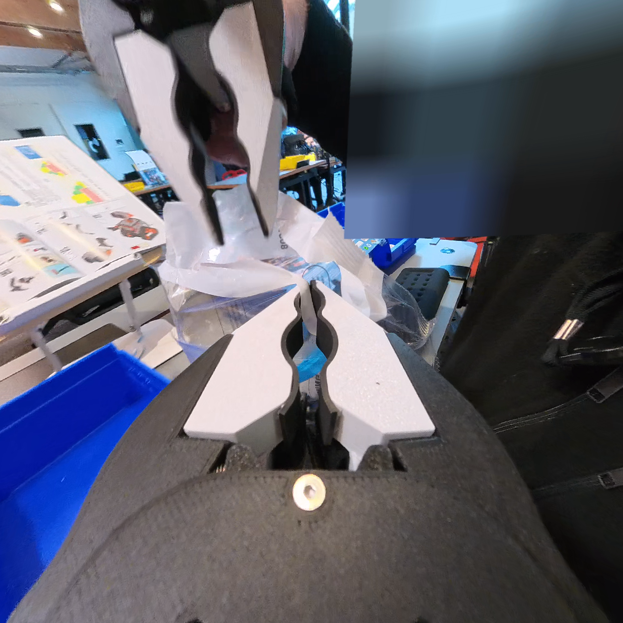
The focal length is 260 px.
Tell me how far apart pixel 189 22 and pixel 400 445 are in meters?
0.206

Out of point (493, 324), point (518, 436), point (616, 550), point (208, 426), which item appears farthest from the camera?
point (493, 324)

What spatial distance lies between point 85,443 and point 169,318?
0.299 meters

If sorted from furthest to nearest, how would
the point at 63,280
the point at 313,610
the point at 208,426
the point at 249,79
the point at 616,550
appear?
1. the point at 63,280
2. the point at 616,550
3. the point at 249,79
4. the point at 208,426
5. the point at 313,610

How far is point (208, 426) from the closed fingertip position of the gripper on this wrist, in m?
0.101

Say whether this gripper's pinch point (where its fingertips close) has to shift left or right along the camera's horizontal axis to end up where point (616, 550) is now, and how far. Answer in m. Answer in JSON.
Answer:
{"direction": "right", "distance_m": 0.176}

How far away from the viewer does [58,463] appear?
0.347m

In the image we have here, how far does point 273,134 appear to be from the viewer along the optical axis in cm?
13.5

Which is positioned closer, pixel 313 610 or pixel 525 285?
pixel 313 610

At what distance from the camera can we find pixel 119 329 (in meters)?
0.599

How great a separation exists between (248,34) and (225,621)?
0.196 m

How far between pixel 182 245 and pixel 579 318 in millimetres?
265

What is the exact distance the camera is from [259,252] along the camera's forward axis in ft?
0.495

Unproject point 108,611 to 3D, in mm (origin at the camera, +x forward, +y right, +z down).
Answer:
(37, -29, 42)

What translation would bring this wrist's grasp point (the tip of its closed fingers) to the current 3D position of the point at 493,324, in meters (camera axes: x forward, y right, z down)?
(0.103, 0.177, 0.028)

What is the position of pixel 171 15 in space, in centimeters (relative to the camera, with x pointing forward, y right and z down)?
(12.6, -6.8, -14.3)

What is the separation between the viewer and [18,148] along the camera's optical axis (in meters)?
0.456

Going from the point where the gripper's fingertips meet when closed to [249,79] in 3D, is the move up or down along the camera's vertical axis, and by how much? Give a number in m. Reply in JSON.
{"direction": "up", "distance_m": 0.098}

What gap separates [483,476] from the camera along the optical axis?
55 millimetres

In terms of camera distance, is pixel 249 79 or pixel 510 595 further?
pixel 249 79

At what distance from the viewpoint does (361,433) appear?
0.065 meters

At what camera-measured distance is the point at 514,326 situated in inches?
9.23

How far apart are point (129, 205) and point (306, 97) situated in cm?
44.9

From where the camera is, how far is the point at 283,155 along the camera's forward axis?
3.451 m

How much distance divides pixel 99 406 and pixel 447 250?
0.814 metres

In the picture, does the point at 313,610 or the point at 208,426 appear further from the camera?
the point at 208,426

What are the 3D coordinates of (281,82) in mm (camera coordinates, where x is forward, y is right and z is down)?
(131, -15, -115)
